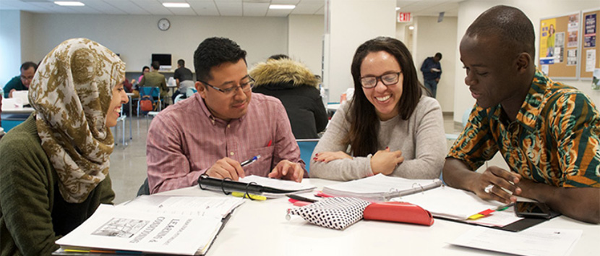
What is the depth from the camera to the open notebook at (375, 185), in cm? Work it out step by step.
Edges: (322, 187), (437, 187)
Physical span parallel to the image plane ~ 38.5 cm
Span in the image = 437 - 322 = 115 px
Focal length ~ 460 px
Depth = focal length * physical span / span in the image = 460 * 38.5 / 115 = 154.0 cm
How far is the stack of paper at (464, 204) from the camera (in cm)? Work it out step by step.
Edges: (393, 198), (516, 221)
Physical span parallel to the image plane ~ 36.9 cm
Span in the image = sqrt((516 - 393)**2 + (221 - 198)**2) = 125 px
Depth = focal length * physical span / span in the image = 460 * 36.9 / 125 = 135.8 cm
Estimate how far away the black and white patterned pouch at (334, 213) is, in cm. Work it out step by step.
Edges: (286, 213), (363, 213)
Physical span parallel to the image plane ~ 20.1 cm
Span in the image = 363 - 286 = 77 px
Depth = focal length * physical span / span in the image = 460 * 20.1 / 77 = 120.1 cm
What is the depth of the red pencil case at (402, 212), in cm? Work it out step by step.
Edges: (363, 210), (433, 217)
Physical span parallel to the image plane ~ 18.2 cm
Span in the image = sqrt((433 - 363)**2 + (217 - 210)**2) = 70 px
Depth = focal length * physical span / span in the image = 460 * 18.2 / 70 = 119.6 cm
